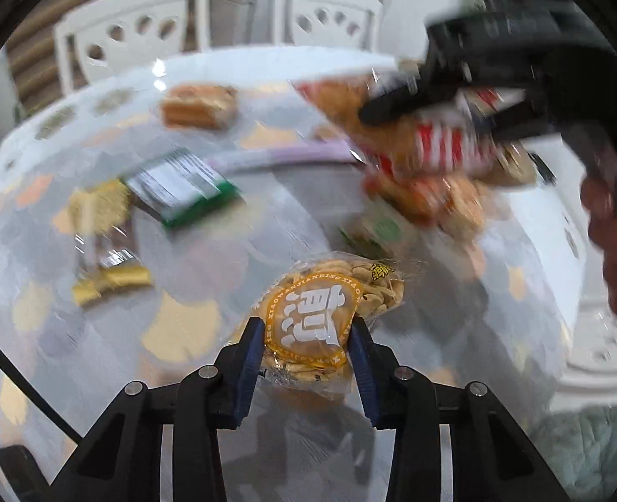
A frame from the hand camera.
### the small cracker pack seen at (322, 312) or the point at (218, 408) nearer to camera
The point at (218, 408).

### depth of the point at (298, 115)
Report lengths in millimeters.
260 mm.

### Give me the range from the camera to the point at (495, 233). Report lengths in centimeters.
26 cm.

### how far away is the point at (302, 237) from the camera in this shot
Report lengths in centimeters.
19 cm.

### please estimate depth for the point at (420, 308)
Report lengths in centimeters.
19 cm.

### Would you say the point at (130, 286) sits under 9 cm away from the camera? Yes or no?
No.

